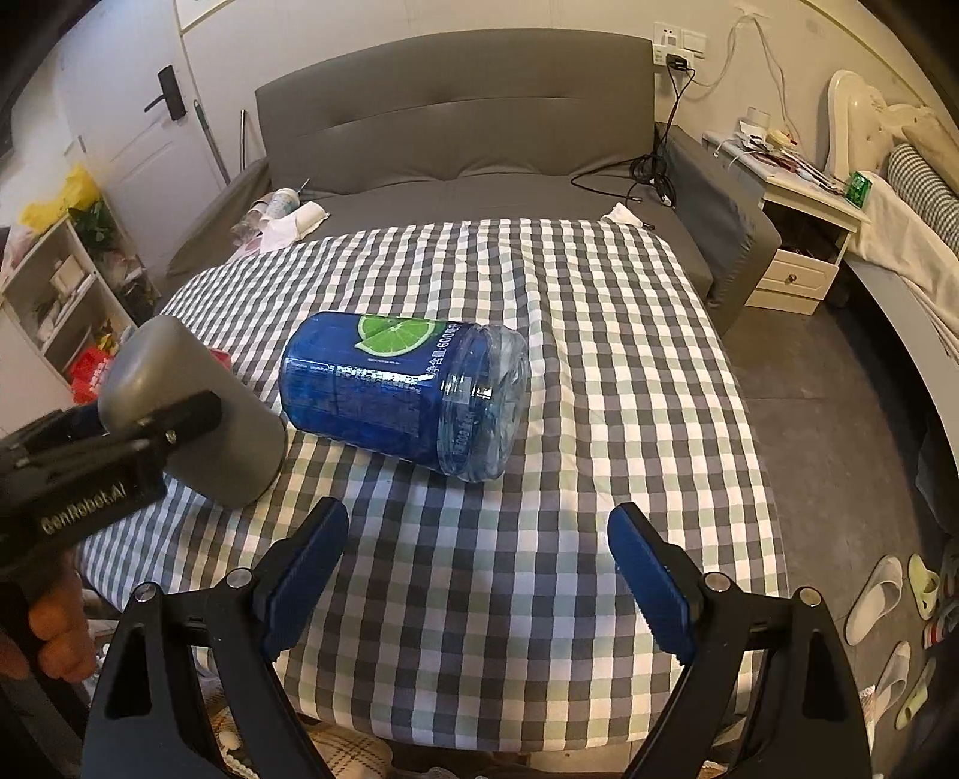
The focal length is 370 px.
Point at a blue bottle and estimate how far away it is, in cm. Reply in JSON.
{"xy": [427, 393], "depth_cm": 13.6}
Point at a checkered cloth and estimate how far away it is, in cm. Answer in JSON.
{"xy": [478, 618], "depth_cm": 14.2}
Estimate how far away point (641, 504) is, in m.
0.164
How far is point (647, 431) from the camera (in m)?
0.187
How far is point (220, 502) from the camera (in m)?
0.169
